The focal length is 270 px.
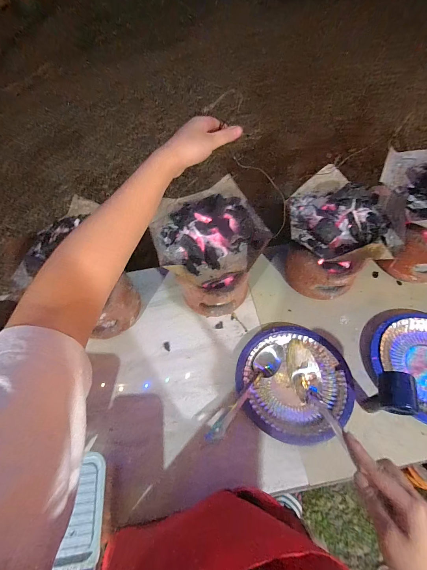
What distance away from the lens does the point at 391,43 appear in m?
0.546

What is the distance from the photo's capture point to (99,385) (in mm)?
630

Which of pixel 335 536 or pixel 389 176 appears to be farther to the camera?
pixel 335 536

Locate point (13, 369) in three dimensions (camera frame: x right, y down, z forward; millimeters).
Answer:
(-143, 61, 195)

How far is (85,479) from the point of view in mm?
459

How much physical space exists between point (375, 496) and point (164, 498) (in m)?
0.393

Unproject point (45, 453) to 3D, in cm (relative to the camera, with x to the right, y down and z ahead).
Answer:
(-11.7, 11.7, 19.0)

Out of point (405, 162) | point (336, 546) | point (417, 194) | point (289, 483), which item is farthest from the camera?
point (336, 546)

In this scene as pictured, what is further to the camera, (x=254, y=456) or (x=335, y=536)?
(x=335, y=536)

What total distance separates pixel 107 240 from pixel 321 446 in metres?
0.554

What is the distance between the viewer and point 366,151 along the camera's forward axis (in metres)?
0.657

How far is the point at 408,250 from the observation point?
2.247ft

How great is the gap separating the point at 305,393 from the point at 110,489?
17.52 inches

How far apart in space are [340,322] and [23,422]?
69.8cm

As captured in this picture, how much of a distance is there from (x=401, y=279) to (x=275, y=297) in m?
0.337

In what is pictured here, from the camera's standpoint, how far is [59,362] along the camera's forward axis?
8.47 inches

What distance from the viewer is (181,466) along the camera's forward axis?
1.811 ft

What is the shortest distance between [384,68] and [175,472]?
936 mm

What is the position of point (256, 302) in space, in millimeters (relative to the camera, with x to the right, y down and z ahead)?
(119, 48, 749)

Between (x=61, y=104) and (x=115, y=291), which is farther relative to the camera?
(x=61, y=104)

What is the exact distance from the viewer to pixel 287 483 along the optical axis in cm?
52.7

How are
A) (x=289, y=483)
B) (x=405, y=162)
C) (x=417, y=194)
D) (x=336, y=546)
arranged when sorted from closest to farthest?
(x=289, y=483)
(x=417, y=194)
(x=405, y=162)
(x=336, y=546)

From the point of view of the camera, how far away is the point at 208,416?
0.599 metres
